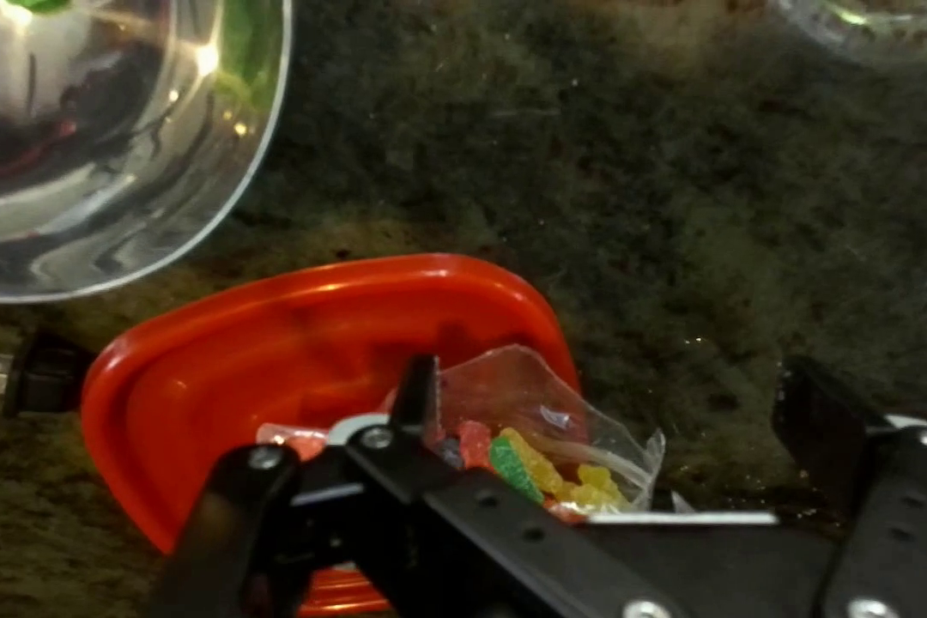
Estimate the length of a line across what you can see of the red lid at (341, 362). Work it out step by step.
Physical span ≈ 14.4 cm
Endpoints: (95, 461), (531, 287)
Span in the image = √((531 - 95)² + (461 - 287)²) = 469 px
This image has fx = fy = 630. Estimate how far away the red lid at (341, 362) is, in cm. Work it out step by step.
Distance = focal length · physical span / span in the image = 630 · 14.4 / 469 = 19.3 cm
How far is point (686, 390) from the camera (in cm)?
22.7
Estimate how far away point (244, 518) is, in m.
0.09
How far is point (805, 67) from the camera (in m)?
0.17
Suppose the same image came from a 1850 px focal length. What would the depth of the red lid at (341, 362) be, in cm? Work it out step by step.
Distance = focal length · physical span / span in the image = 1850 · 14.4 / 469 = 56.8 cm
